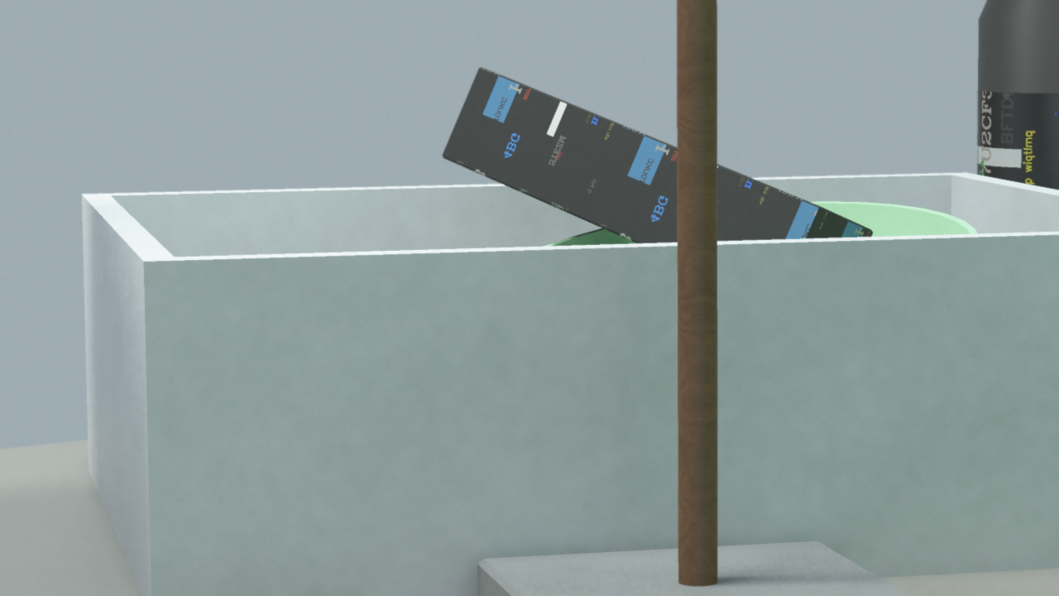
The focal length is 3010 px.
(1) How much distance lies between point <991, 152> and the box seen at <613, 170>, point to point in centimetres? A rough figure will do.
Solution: That's roughly 37 cm.
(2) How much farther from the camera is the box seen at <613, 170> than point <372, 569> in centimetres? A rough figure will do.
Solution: Roughly 18 cm farther from the camera.
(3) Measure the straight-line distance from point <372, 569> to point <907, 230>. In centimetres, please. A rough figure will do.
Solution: Looks like 31 cm.
